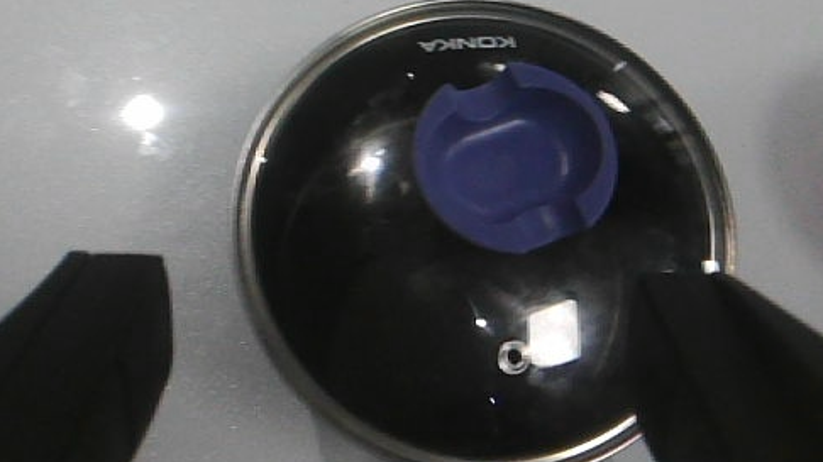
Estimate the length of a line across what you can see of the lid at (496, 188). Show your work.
Real size ~ 17.3 cm
Edges: (361, 439), (584, 26)
Size in the image = sqrt((584 - 361)**2 + (439 - 26)**2) = 469 px
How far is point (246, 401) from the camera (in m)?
0.334
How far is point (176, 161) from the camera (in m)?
0.375
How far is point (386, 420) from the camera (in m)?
0.257
